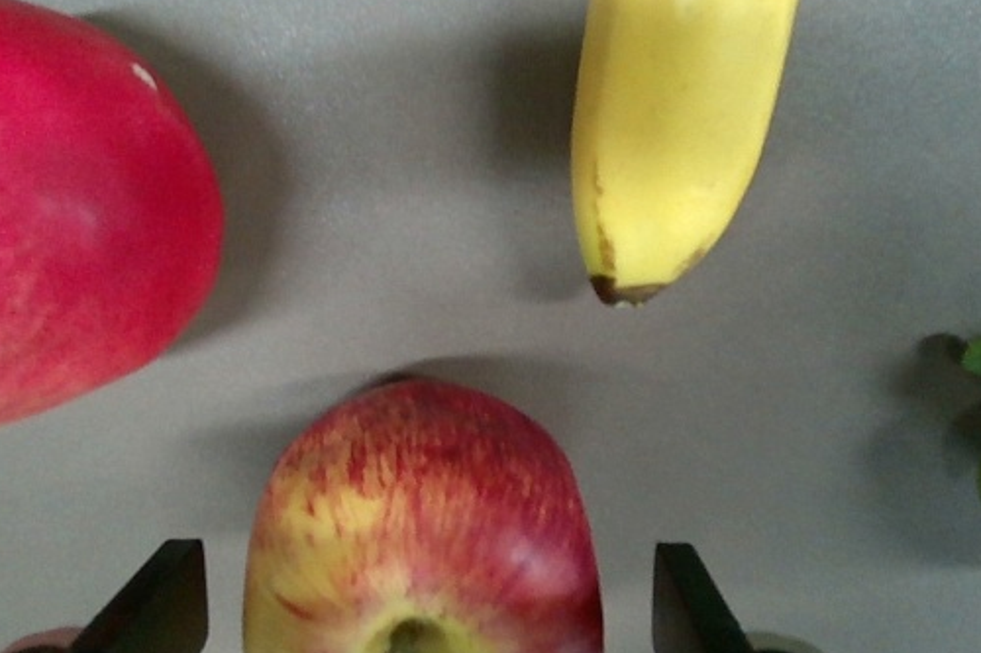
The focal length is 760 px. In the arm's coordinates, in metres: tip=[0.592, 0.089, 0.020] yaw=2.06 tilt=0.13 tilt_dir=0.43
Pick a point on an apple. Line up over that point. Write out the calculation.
Apple: pixel (424, 573)
Going straight down, the gripper lands at: (429, 583)
Gap right in the image ≈ 0.002 m
Gap up in the image ≈ 0.026 m
Image right, in the arm's axes = (cos(yaw), sin(yaw)) = (cos(2.06), sin(2.06)) = (-0.470, 0.883)
Image up, in the arm's axes = (-sin(yaw), cos(yaw)) = (-0.883, -0.470)
Move = gap right · image right + gap up · image up = 0.002 · (-0.470, 0.883) + 0.026 · (-0.883, -0.470) = (-0.024, -0.010) m
Target = tip + move = (0.592, 0.089) + (-0.024, -0.010) = (0.568, 0.079) m
Length of the move = √((-0.024)² + (-0.010)²) = 0.026 m
Lined up before the move (within 0.02 m)? 0.026 ≥ 0.02, so no
